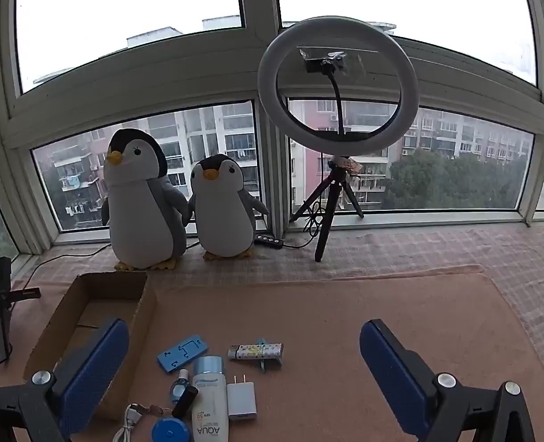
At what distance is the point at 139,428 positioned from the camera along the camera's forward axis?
10.07 inches

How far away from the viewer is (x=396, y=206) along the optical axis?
2.308 feet

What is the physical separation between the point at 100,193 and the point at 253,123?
1.477 ft

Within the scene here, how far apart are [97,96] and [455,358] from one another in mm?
832

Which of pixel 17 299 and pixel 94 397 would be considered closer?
pixel 94 397

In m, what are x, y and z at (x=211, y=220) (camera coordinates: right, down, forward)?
(-0.120, -0.001, 0.545)

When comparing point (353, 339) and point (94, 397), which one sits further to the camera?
point (353, 339)

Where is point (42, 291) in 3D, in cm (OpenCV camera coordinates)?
(-55.7, 16.5, 48.2)

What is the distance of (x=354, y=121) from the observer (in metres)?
0.58

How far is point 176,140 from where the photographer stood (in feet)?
1.93

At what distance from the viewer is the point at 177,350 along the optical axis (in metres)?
0.37

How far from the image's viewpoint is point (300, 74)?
0.46 m

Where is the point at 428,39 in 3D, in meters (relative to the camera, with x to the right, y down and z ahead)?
(0.379, -0.431, 0.466)

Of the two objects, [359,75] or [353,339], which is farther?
[359,75]

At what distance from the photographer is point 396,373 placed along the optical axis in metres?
0.08

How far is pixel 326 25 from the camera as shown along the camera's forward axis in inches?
11.61

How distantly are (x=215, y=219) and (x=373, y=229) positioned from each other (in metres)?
0.40

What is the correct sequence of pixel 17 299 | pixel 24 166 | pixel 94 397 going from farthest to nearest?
pixel 24 166 > pixel 17 299 > pixel 94 397

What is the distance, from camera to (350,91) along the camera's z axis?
49.4 cm

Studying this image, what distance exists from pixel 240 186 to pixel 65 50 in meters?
0.55

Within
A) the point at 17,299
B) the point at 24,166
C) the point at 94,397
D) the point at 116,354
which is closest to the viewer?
the point at 94,397

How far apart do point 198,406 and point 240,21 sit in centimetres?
64.2

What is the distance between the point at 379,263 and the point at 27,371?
68.5cm
